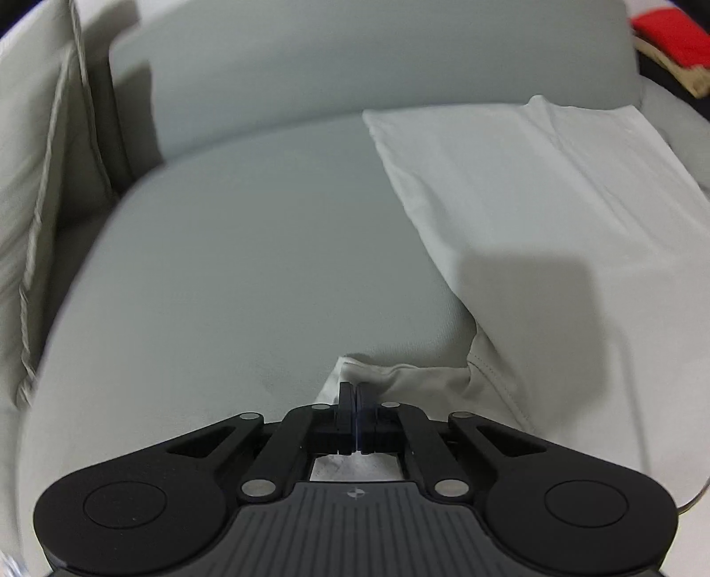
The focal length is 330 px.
Q1. how far is it the grey sofa seat located at (249,275) to the shirt located at (532,213)
A1. ~7.7 inches

Q2. how far is it pixel (454,206) to the curved sofa backrest located at (355,66)
A2. ~10.4 inches

Q3. how far is it pixel (441,149) to pixel (616,355)
A3. ~8.4 inches

Q4. how far is it pixel (515,195) to pixel (534,97)
A4. ~9.2 inches

Q5. how far is it pixel (125,412) to pixel (211,149)
A5. ~12.8 inches

